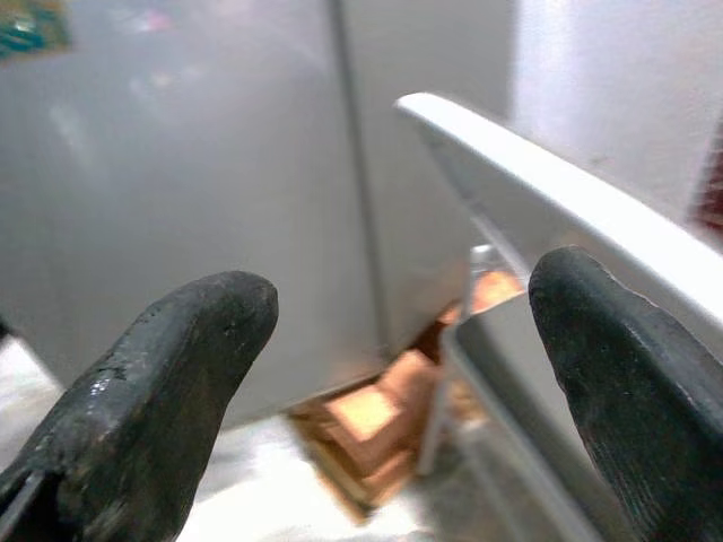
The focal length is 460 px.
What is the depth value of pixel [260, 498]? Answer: About 0.892 meters
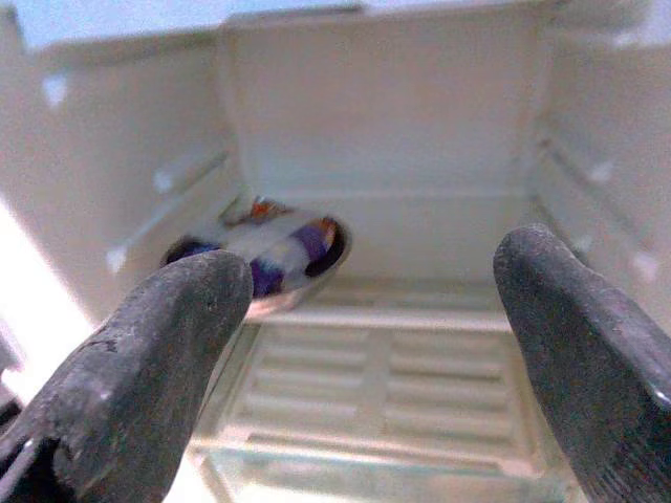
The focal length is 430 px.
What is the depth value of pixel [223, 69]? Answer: About 0.460 meters
